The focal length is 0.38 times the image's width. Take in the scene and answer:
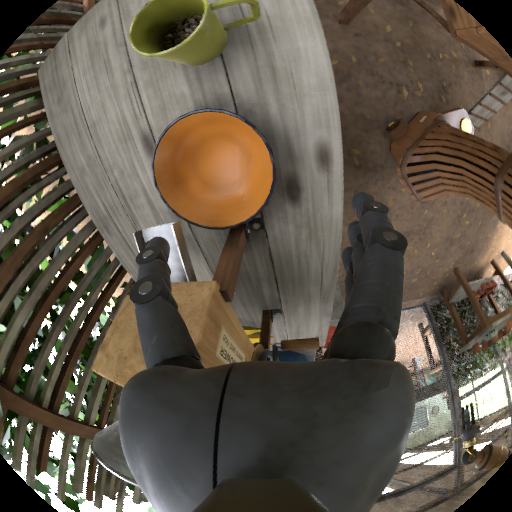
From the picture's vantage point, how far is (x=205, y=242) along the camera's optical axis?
39.0 centimetres

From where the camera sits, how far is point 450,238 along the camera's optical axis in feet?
3.620

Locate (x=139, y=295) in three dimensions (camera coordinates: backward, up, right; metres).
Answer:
(-0.084, -0.020, -0.058)

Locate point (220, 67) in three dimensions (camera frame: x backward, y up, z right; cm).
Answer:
(-17.4, 25.8, -4.9)

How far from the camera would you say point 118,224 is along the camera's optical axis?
1.242ft

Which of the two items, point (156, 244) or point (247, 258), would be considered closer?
point (156, 244)

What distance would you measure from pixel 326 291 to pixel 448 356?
89.40 inches

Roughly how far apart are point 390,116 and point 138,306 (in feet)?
4.182

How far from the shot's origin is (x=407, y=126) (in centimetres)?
61.5

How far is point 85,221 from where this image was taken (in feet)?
4.625

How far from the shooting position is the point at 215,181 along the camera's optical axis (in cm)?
29.5

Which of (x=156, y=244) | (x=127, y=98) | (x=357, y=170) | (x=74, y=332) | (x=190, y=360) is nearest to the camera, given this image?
(x=190, y=360)

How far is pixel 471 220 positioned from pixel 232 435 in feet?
7.034

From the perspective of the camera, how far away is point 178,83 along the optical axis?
0.189 meters

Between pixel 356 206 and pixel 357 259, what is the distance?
34 millimetres

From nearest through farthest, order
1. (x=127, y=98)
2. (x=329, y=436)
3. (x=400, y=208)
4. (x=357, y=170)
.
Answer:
1. (x=329, y=436)
2. (x=127, y=98)
3. (x=357, y=170)
4. (x=400, y=208)

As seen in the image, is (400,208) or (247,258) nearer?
(247,258)

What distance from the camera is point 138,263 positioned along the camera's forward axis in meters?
0.107

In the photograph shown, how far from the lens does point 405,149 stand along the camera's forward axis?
2.049 feet

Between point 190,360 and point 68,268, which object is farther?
point 68,268

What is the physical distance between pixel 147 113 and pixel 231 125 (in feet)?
0.496

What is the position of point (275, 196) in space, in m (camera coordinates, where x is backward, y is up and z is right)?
(-0.308, 0.097, 0.032)

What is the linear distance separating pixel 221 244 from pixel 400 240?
1.145 feet
